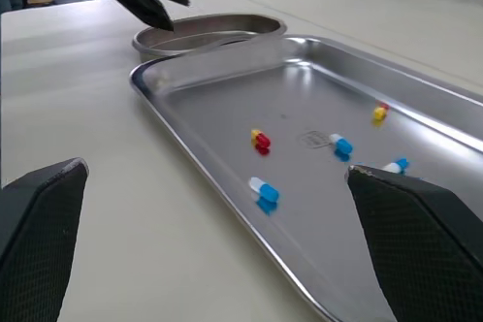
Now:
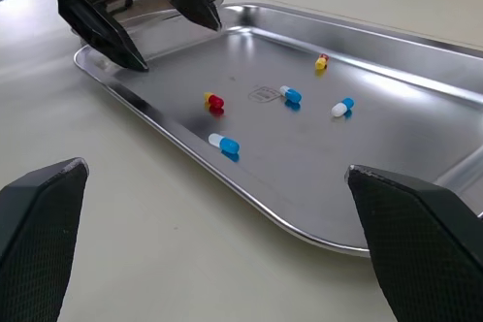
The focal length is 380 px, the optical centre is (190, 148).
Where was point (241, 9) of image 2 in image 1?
[302, 41]
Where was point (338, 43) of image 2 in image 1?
[402, 92]
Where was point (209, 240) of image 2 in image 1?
[233, 295]
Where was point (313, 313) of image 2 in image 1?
out of view
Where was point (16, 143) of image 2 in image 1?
[63, 154]
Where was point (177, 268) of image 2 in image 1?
[195, 320]
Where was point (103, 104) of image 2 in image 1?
[150, 125]
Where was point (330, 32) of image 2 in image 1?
[394, 80]
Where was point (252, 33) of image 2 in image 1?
[311, 68]
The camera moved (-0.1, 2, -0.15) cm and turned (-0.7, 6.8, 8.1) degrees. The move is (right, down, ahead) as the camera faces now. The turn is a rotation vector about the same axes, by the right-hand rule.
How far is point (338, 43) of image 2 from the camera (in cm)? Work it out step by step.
Same point in image 1: (402, 92)
Lens distortion: small
Without the rotation = (402, 92) rotated by (0.7, -6.8, -8.1) degrees = (337, 66)
Parallax in y = 66 - 43 = 23 px
Pixels from centre = 66 - 148 = -82 px
Depth = (focal length * move down - pixels from centre * move ahead) / parallax = (380 * 2 - (-82) * (-0.15)) / 23 = (760 - 12.3) / 23 = 747.7 / 23 = 32.5 cm
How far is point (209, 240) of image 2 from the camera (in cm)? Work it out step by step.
Same point in image 1: (233, 295)
Lens distortion: small
Without the rotation = (233, 295) rotated by (0.7, -6.8, -8.1) degrees = (207, 284)
Parallax in y = 284 - 240 = 44 px
Pixels from centre = 284 - 148 = 136 px
Depth = (focal length * move down - pixels from centre * move ahead) / parallax = (380 * 2 - 136 * (-0.15)) / 44 = (760 - (-20.4)) / 44 = 780.4 / 44 = 17.7 cm
